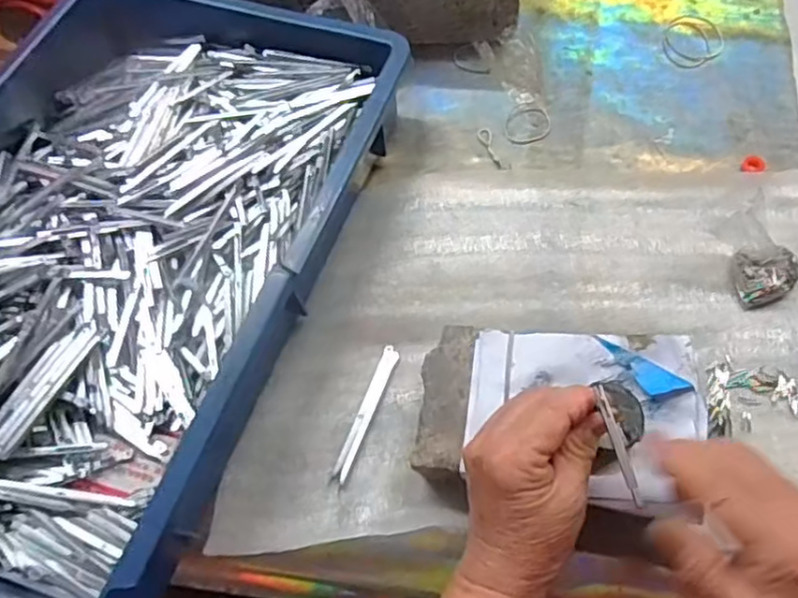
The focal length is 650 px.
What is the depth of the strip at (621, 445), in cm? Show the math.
Edge pixels: (603, 382), (641, 509)
Real size ≈ 6.4 cm
Apparent size = √((641 - 603)² + (509 - 382)²) = 133 px
Distance = focal length × real size / apparent size = 650 × 6.4 / 133 = 31.3 cm
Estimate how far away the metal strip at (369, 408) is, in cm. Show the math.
Edge pixels: (394, 347), (335, 485)
Real size ≈ 9.9 cm
Apparent size = √((394 - 335)² + (485 - 347)²) = 150 px
Distance = focal length × real size / apparent size = 650 × 9.9 / 150 = 42.9 cm
